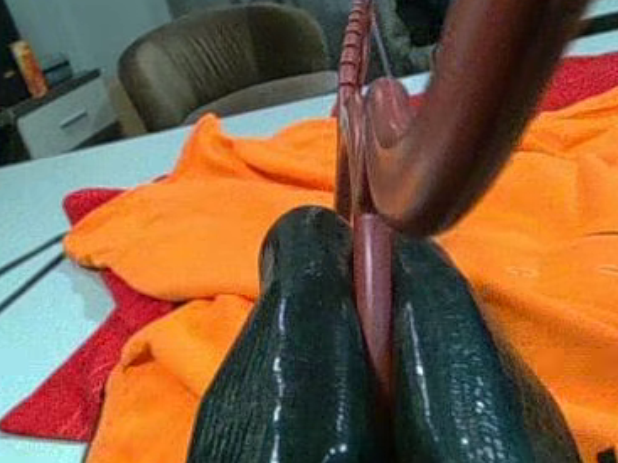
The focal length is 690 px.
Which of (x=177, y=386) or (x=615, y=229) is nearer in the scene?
(x=615, y=229)

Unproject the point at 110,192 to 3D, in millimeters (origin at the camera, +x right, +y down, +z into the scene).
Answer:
(-199, -39, 681)

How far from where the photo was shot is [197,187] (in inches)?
23.03

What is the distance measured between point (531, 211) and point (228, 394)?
0.287m

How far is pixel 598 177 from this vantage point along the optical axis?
31.2 centimetres

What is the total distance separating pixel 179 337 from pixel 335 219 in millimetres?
274

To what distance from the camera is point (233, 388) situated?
0.065 m

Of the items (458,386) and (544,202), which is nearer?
(458,386)

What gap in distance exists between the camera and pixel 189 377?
1.034 feet

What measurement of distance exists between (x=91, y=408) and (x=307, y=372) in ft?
1.228

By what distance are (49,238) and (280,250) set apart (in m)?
0.685

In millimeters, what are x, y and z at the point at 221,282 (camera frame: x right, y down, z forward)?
(-48, 27, 375)

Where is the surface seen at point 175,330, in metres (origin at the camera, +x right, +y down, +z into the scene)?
(-0.069, 0.051, 0.356)

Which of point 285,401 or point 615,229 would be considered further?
point 615,229

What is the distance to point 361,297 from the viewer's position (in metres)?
0.075

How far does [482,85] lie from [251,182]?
50.6 centimetres

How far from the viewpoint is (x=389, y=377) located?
6.9 cm

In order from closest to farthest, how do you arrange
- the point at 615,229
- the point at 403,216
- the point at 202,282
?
1. the point at 403,216
2. the point at 615,229
3. the point at 202,282

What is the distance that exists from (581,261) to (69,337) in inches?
14.63

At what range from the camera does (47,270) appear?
628mm

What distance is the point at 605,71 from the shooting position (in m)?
0.613

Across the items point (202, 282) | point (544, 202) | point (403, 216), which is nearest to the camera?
point (403, 216)

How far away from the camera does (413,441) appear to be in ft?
0.197
